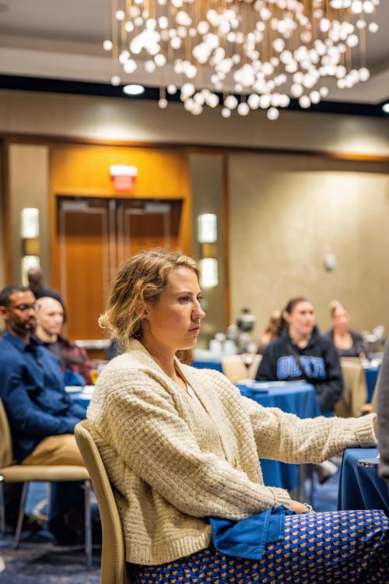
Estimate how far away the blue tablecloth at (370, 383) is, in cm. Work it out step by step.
Endpoints: (370, 366), (370, 403)
True size ≈ 29.8 cm
Size in pixels = 403 − 366 = 37 px
Focal length ≈ 770 px
Depth = focal length × true size / size in pixels = 770 × 29.8 / 37 = 620.2 cm
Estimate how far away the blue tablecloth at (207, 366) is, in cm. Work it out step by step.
Endpoints: (192, 362), (222, 367)
True size ≈ 26.9 cm
Size in pixels = √((222 − 192)² + (367 − 362)²) = 30 px
Depth = focal length × true size / size in pixels = 770 × 26.9 / 30 = 690.4 cm
